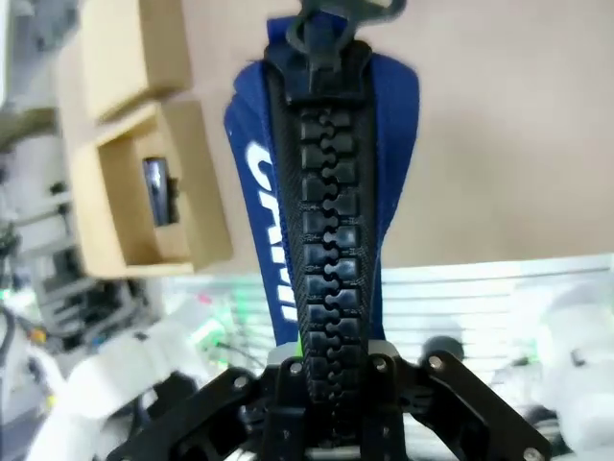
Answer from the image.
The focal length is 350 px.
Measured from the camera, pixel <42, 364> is 176.4 centimeters away.
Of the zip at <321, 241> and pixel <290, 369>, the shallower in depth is the zip at <321, 241>.
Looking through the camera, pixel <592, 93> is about 25.6 centimeters away.
